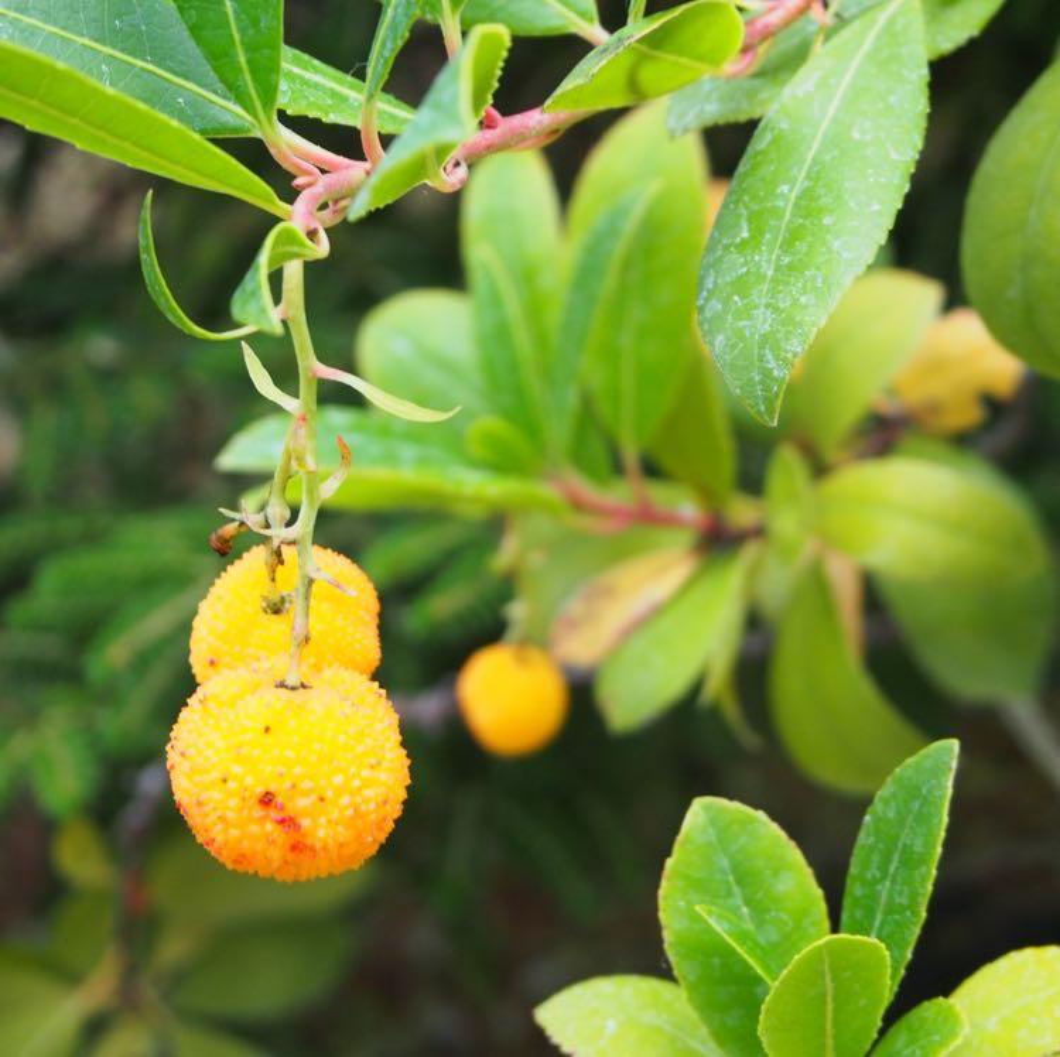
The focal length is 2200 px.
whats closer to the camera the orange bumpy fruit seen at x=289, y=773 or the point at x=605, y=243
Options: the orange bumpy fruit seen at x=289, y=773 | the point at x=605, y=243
the orange bumpy fruit seen at x=289, y=773
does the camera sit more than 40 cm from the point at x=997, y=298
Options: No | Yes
No
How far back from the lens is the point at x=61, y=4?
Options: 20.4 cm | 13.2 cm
20.4 cm
